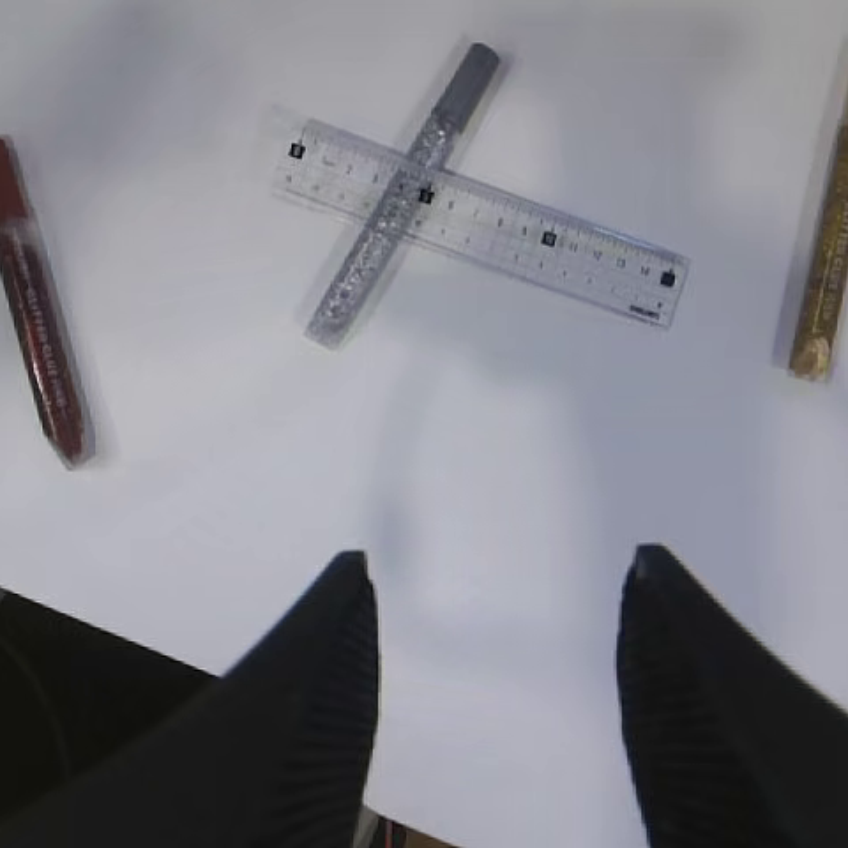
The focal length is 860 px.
Which way does the red glue pen at (32, 299) slide in the picture if it's pulled away from the silver glue pen at (401, 193), right or left? -> Left.
To bring the gold glue pen at (840, 209) into the middle of the view after focusing on the red glue pen at (32, 299), should I tell the operator to pan left or right? -> Right.
If you tore the picture into two strips with a vertical tear separating the gold glue pen at (840, 209) from the silver glue pen at (401, 193), which strip would the gold glue pen at (840, 209) be on, the left or right strip? -> Right.
